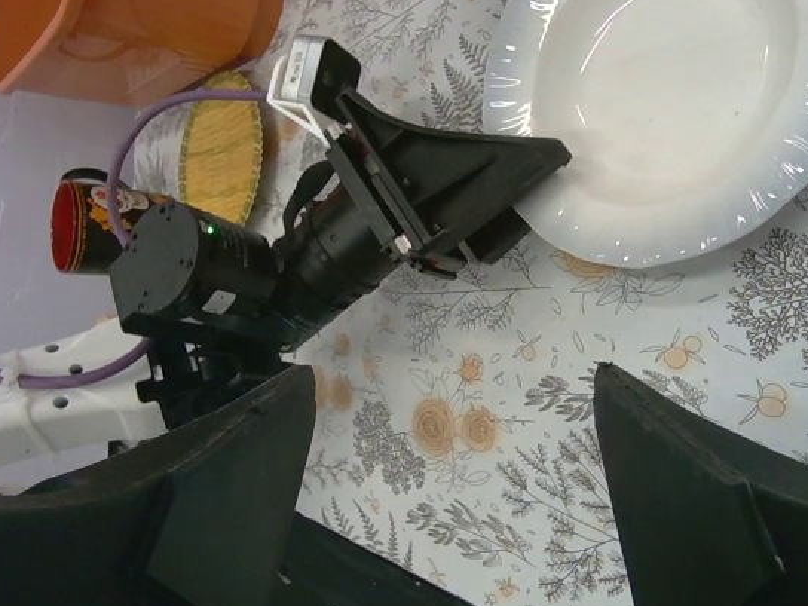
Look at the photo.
On which side, left or right, of the fingers is the white plate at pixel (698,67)? right
if the hand moves 40 centimeters straight ahead, does it still fall short of the white plate
(yes/no) no
